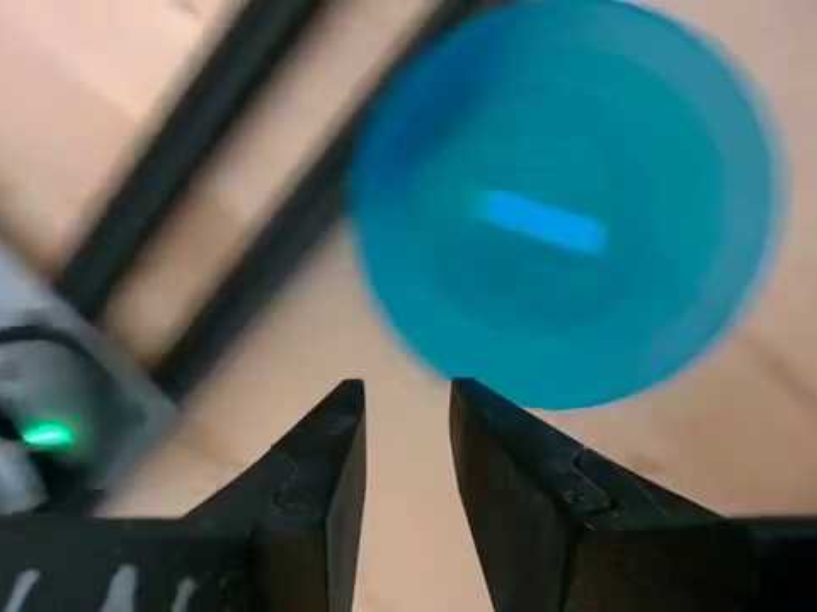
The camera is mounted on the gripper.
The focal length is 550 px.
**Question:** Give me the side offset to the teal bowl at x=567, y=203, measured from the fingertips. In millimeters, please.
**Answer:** 65 mm right

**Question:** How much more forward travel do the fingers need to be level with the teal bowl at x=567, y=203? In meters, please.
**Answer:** Approximately 0.101 m

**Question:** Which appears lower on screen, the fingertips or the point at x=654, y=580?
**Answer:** The point at x=654, y=580

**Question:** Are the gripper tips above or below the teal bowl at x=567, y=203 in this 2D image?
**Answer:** Below

